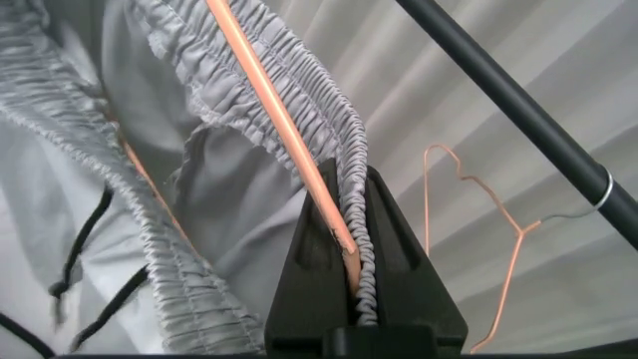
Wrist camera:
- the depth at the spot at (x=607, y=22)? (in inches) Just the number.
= 26.1
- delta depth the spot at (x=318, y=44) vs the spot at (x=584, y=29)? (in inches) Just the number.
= 20.4
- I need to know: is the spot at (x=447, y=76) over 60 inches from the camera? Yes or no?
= No
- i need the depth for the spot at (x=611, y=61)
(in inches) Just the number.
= 26.5
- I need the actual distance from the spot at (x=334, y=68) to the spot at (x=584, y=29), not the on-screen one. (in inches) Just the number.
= 29.0
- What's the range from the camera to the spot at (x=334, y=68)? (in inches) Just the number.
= 47.6
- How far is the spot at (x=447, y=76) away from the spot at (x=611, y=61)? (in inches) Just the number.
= 14.3
